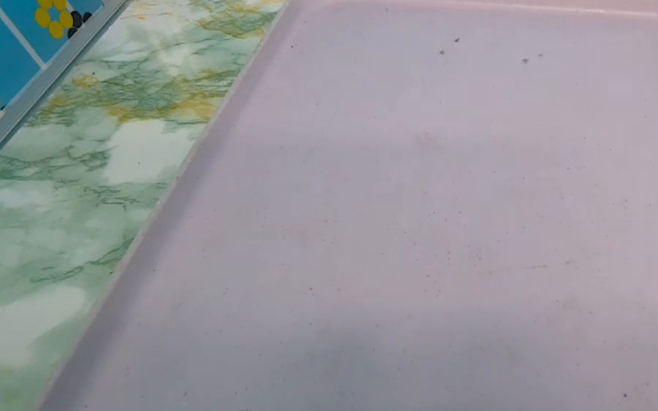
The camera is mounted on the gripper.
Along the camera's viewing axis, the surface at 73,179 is 30 cm out.
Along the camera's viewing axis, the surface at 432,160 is 25 cm out.
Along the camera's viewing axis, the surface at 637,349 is 16 cm out.
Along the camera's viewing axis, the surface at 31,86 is 39 cm out.
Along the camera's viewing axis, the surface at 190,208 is 27 cm out.
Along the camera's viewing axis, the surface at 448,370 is 18 cm out.
